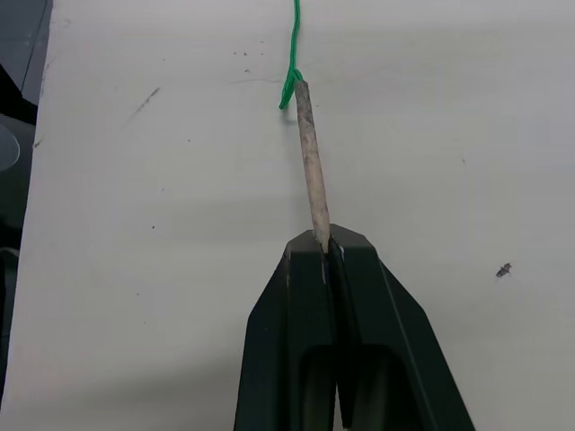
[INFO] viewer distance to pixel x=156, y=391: 10.2 cm
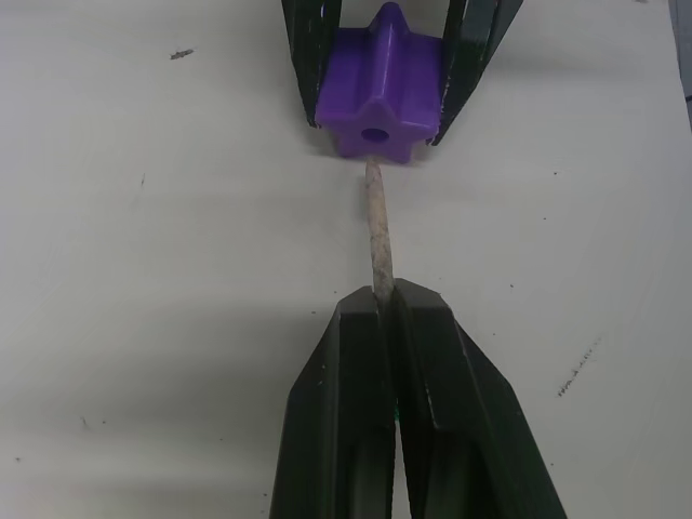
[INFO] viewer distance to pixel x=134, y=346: 10.8 cm
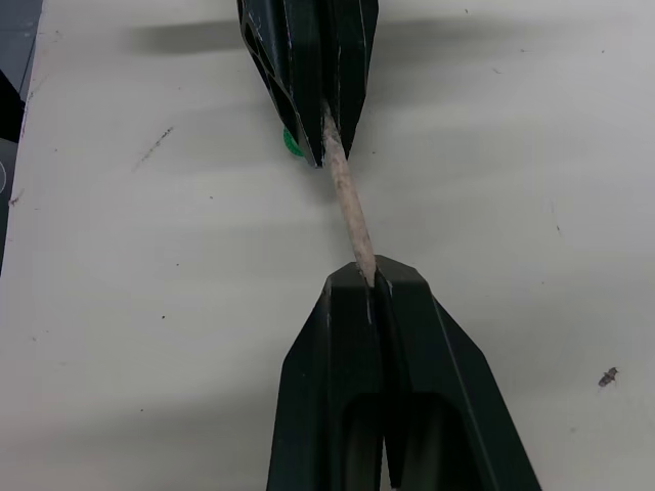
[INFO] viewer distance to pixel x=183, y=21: 15.4 cm
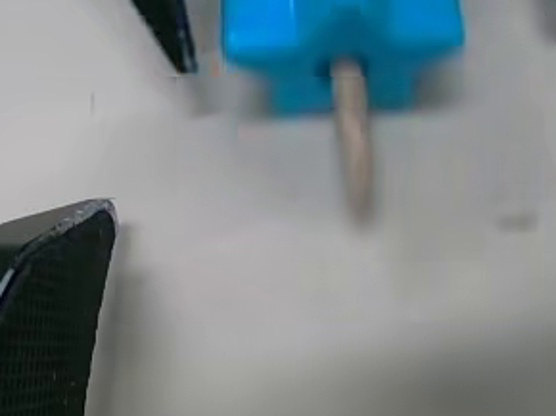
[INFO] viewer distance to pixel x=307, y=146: 11.5 cm
